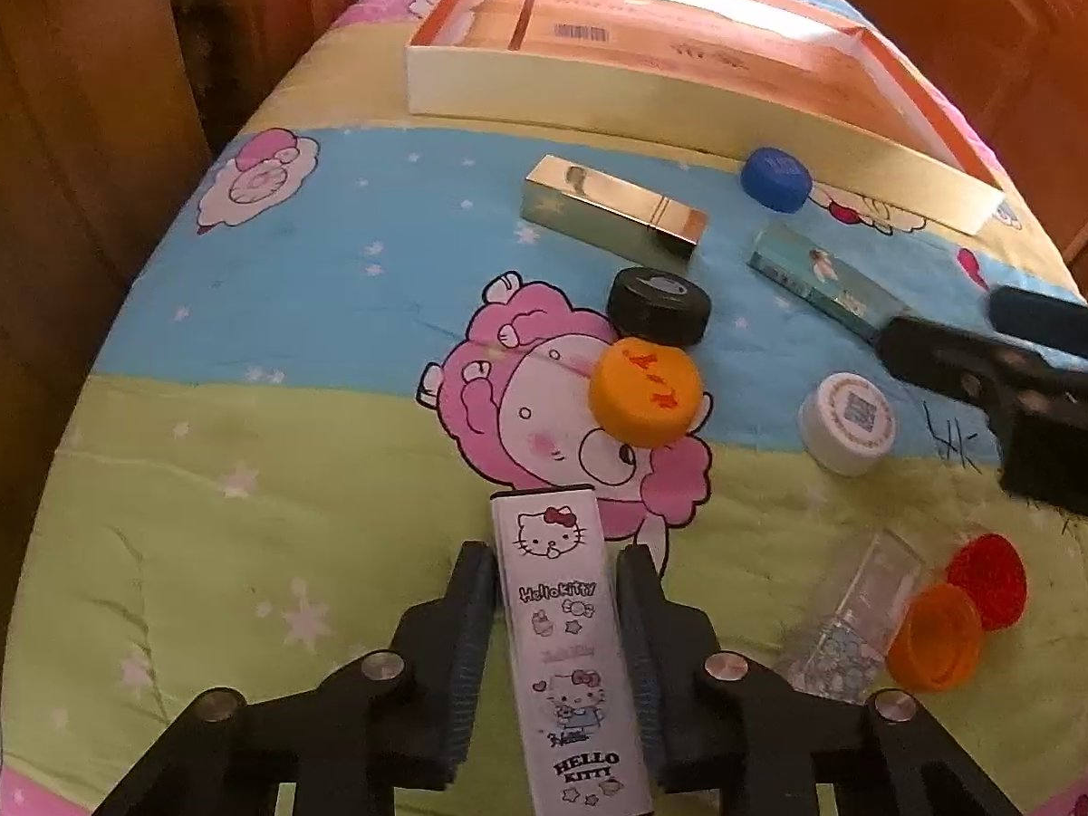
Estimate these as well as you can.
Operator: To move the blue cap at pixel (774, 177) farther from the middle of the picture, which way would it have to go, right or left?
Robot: right
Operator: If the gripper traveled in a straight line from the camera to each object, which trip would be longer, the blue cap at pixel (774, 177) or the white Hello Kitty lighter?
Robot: the blue cap
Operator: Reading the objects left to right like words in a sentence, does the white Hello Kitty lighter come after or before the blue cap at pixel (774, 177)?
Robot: before
